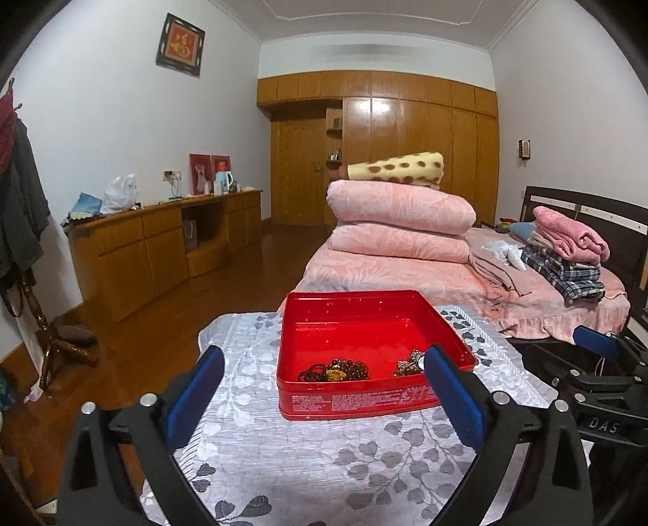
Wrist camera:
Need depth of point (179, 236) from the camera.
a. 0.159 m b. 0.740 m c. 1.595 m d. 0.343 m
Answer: c. 1.595 m
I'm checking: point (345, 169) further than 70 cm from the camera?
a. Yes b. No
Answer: a. Yes
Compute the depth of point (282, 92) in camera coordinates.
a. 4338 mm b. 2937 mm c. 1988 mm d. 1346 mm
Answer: b. 2937 mm
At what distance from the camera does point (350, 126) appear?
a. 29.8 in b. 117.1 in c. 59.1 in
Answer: b. 117.1 in
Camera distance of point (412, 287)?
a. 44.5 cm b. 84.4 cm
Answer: b. 84.4 cm
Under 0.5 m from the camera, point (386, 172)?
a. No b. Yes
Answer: a. No
